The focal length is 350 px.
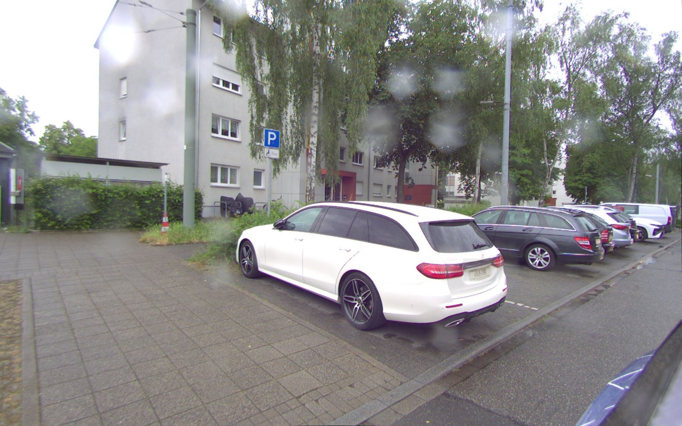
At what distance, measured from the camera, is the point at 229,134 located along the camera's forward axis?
20416mm

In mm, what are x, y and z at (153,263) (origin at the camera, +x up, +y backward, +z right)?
(-1047, -6981, -3625)

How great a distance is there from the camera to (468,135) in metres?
24.1

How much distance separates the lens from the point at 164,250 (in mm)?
8414

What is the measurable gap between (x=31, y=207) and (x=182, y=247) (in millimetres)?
5757

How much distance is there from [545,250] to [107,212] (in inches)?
515

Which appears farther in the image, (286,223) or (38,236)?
(38,236)

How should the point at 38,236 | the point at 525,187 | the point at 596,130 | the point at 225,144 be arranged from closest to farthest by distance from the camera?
the point at 38,236
the point at 225,144
the point at 596,130
the point at 525,187

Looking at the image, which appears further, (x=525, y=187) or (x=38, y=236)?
(x=525, y=187)

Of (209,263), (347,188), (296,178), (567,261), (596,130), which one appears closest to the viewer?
(209,263)

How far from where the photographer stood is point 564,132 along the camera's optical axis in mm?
26554

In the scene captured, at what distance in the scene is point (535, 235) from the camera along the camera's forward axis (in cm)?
837

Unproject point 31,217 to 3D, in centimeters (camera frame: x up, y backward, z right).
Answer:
(-26, -1057, -913)

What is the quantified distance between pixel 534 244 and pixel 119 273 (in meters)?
8.91

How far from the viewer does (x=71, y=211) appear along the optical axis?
36.6ft

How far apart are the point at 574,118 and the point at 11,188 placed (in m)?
34.6

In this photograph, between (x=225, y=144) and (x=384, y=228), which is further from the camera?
(x=225, y=144)

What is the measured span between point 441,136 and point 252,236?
23.8 m

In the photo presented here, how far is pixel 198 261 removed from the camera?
7.21 m

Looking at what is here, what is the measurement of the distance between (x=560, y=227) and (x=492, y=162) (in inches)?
961

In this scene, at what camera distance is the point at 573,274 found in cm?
793

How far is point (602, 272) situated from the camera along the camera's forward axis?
26.9 ft

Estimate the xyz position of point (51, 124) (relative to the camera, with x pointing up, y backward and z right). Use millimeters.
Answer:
(15001, -64911, -52449)
